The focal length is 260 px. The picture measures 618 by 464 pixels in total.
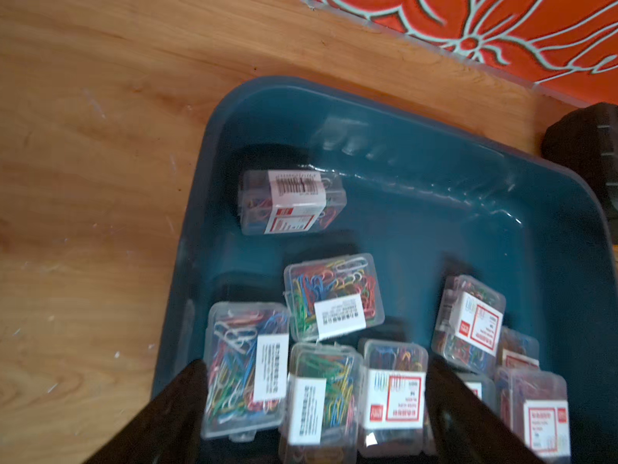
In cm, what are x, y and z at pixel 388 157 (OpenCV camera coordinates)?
(6.8, -6.0, 21.9)

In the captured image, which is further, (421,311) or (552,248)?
(552,248)

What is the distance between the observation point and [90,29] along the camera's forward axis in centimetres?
19.5

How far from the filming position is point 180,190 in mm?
196

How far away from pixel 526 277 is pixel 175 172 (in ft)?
1.182

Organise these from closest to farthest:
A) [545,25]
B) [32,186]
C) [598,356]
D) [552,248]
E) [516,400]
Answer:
1. [32,186]
2. [516,400]
3. [598,356]
4. [552,248]
5. [545,25]

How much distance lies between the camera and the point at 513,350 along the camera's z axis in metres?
0.231

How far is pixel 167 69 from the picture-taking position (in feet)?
0.680

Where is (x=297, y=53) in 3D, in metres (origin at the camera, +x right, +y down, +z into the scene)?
(-0.011, -0.162, 0.247)

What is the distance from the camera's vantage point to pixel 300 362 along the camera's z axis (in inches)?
7.02

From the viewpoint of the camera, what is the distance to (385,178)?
24.2 centimetres

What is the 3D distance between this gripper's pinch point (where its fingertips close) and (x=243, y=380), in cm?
8.6

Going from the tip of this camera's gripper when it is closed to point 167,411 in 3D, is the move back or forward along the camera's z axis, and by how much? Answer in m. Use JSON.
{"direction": "back", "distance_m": 0.021}

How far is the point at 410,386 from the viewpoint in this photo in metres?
0.193

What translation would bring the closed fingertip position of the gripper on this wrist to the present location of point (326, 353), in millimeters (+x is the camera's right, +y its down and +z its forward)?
(10, 32, 87)

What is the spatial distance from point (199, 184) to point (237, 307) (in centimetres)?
8.1

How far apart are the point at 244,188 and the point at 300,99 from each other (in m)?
0.065

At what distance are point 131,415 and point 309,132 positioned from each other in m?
0.209

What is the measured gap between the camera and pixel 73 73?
0.612 ft

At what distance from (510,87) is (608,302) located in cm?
27.2

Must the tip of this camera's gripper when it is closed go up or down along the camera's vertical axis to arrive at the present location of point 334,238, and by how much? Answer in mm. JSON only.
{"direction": "up", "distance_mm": 43}

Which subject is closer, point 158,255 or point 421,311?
point 158,255

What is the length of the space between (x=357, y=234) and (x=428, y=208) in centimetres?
8.5

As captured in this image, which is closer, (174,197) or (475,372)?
(174,197)

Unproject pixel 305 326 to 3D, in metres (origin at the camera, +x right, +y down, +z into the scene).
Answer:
(-0.002, 0.060, 0.178)

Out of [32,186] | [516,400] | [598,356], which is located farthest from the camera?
[598,356]

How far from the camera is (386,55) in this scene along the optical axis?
11.13 inches
